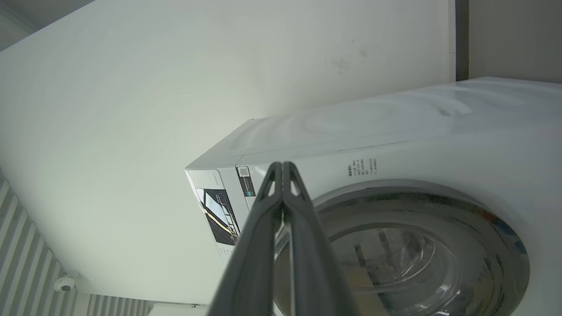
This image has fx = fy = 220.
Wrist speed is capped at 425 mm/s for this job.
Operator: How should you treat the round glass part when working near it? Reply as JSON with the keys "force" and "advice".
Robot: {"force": "gentle", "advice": "Avoid hitting or scratching the glass with your fingertips."}
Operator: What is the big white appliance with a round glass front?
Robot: a front-loading washing machine
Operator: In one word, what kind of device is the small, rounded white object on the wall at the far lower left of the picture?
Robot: Camera
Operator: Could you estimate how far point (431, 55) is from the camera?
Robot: In camera coordinates, point (431, 55) has a depth of 79.5 centimeters.
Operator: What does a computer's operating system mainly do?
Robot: manages hardware and runs programs
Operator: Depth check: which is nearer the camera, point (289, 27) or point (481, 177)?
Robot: From the camera's viewpoint, the closer of point (289, 27) and point (481, 177) is point (481, 177).
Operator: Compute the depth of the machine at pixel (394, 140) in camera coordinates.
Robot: The camera sees the machine at pixel (394, 140) at a depth of 36.6 centimeters.
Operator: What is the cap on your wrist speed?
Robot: 425 mm/s
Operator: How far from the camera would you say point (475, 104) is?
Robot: Seen from the camera, point (475, 104) lies at a depth of 45.8 centimeters.
